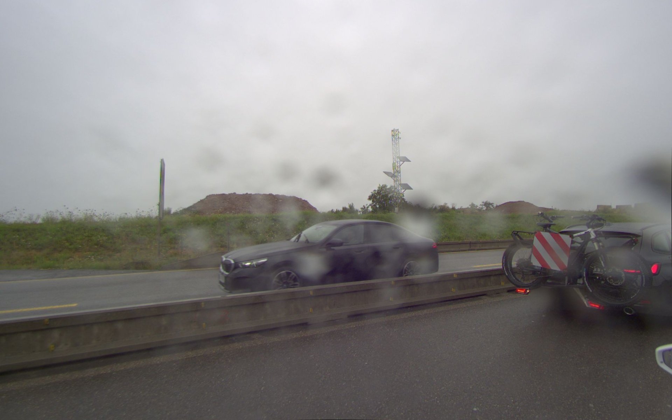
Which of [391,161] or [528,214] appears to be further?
[391,161]

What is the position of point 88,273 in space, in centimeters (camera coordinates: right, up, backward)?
(-692, -161, -951)

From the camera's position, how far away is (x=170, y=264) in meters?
10.7

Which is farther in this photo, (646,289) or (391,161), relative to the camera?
(391,161)

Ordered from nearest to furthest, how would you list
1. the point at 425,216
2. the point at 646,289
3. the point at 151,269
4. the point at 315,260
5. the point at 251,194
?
the point at 646,289, the point at 315,260, the point at 151,269, the point at 425,216, the point at 251,194

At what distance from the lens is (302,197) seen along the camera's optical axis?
3864 cm

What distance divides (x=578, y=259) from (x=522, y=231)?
0.75 metres

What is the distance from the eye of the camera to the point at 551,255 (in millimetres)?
4614

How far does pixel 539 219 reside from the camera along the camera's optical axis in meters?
4.82

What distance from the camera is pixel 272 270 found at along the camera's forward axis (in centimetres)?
720

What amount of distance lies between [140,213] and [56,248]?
5975 mm

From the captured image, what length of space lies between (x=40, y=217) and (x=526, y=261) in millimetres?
23284

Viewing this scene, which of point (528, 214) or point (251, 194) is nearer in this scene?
point (528, 214)

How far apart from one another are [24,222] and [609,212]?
56.1m

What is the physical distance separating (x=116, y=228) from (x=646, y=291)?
65.5ft

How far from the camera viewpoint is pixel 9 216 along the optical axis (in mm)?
17838

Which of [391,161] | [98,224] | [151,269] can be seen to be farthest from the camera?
[391,161]

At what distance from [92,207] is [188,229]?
6.34 meters

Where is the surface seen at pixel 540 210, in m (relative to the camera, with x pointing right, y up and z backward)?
(2.84, 0.02, -4.85)

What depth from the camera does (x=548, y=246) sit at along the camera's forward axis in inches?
183

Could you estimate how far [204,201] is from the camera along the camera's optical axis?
31172 mm

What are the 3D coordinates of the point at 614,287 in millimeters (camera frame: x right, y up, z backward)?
(3411, -895, -4257)

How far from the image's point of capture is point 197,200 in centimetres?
3116
